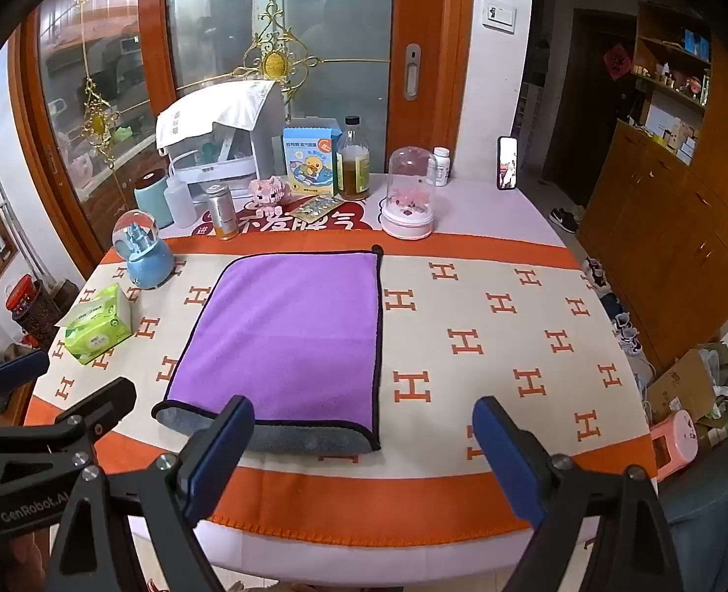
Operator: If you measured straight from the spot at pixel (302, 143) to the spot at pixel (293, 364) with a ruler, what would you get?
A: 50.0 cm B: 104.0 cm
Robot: A
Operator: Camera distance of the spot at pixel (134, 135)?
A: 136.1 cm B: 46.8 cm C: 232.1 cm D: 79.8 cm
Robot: A
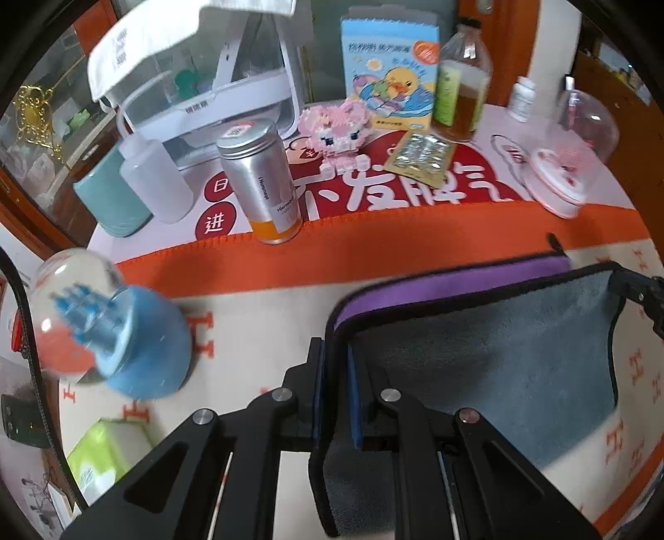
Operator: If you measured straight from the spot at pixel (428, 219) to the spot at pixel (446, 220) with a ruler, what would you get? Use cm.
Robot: 2.1 cm
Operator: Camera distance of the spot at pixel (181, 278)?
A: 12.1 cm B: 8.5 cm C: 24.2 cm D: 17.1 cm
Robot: C
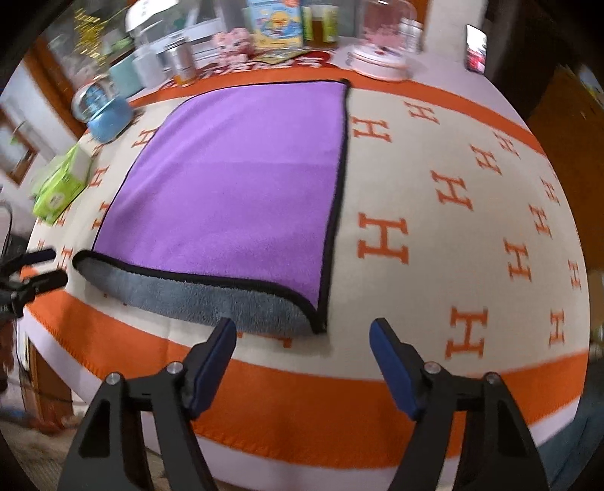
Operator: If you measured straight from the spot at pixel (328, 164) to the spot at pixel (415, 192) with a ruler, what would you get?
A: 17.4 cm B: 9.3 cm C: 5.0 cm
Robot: B
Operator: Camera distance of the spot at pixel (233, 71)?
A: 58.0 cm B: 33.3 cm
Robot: B
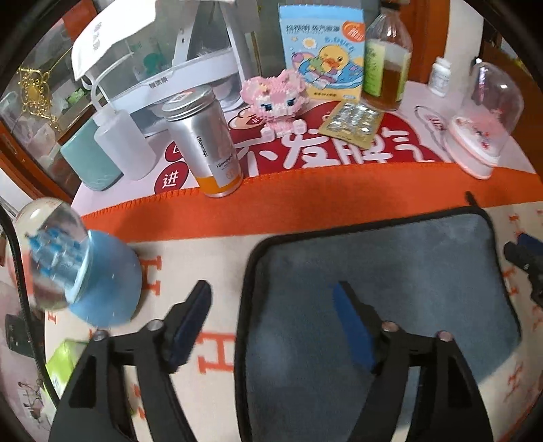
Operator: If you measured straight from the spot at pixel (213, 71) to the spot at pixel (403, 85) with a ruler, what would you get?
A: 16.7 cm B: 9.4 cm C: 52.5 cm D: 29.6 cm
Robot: D
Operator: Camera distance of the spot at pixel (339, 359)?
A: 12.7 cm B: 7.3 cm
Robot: A
